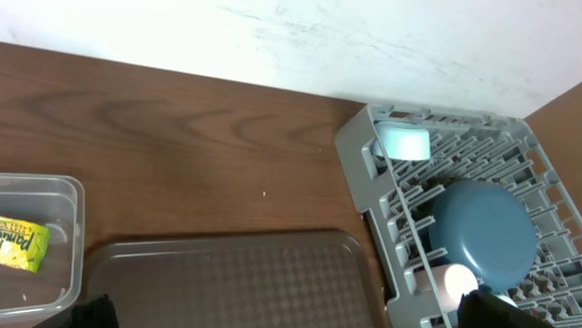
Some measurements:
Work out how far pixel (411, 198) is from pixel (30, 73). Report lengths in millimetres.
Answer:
612 millimetres.
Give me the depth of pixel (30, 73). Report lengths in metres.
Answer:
0.512 metres.
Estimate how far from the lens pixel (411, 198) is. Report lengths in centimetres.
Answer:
63.2 centimetres.
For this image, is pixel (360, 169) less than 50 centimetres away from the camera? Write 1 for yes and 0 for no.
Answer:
0
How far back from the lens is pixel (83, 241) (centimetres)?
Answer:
43.0 centimetres.
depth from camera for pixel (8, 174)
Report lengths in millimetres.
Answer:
429 millimetres.
